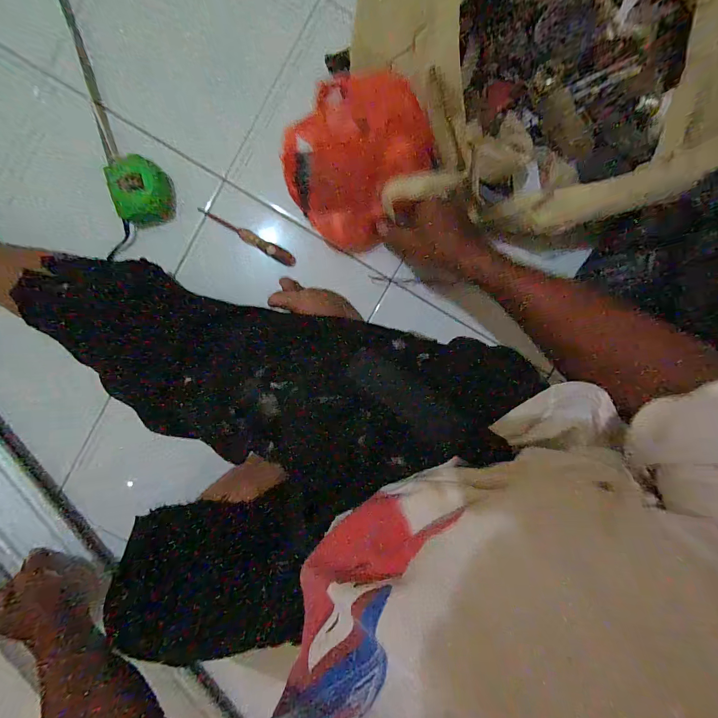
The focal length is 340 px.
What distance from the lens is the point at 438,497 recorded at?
24.5 cm

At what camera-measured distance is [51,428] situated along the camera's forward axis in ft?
1.99

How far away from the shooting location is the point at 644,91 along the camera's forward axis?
464 millimetres

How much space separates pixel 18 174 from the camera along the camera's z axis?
523 mm

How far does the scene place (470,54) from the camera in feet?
1.46

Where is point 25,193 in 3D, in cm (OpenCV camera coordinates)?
(-52.3, -25.9, 53.4)

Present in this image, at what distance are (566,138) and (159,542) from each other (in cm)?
78.6

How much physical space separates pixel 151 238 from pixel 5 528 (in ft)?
1.59

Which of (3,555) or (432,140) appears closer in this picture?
(432,140)

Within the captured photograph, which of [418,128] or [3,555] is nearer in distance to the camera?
[418,128]

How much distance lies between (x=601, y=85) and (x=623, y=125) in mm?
64

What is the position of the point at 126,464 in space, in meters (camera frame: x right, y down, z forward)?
(-0.423, 0.193, 0.621)

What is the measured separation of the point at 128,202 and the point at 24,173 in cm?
19.2

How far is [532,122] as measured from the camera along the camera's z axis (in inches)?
18.35

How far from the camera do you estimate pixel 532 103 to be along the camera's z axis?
1.497 ft

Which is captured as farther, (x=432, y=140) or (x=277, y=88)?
(x=277, y=88)

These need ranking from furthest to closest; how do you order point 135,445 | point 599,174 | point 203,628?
point 135,445
point 599,174
point 203,628

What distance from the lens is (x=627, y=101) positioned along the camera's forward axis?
470mm

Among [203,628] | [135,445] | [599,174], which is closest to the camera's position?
[203,628]

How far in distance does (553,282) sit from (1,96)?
0.83m

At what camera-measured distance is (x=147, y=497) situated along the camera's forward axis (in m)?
0.65

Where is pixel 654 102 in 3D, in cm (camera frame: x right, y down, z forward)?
(40.3, -35.1, 46.5)

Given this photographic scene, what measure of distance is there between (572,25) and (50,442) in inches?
39.48
